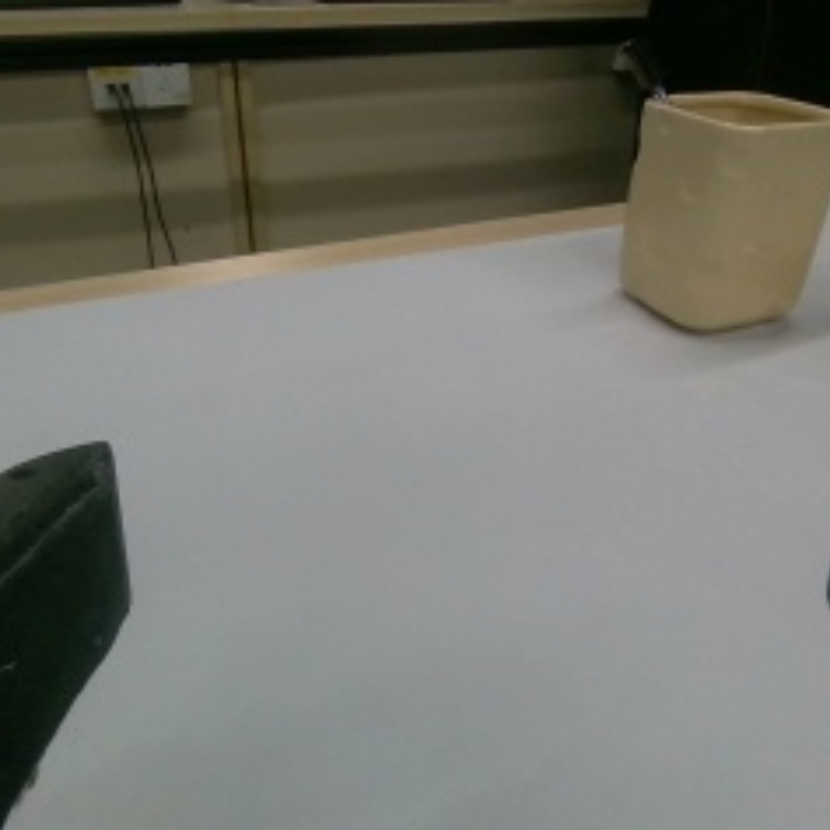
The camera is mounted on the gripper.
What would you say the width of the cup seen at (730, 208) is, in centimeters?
~9.9 centimeters

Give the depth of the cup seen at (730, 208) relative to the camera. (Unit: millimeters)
~367 millimeters

